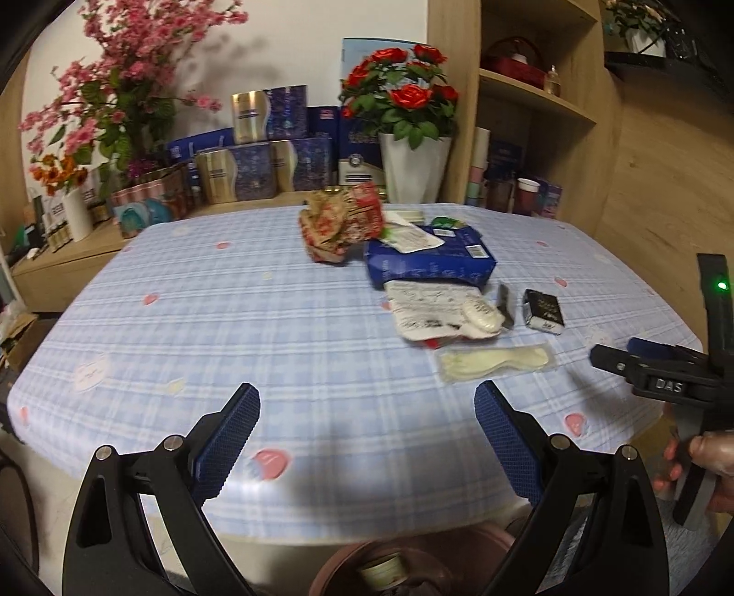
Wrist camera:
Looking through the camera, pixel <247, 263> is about 38 centimeters away.
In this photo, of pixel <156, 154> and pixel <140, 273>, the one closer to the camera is pixel <140, 273>.
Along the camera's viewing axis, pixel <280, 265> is 38 centimeters out.
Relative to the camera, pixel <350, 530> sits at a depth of 14 centimeters.
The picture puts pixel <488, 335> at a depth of 25 centimeters.
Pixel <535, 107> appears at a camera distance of 61 centimeters.
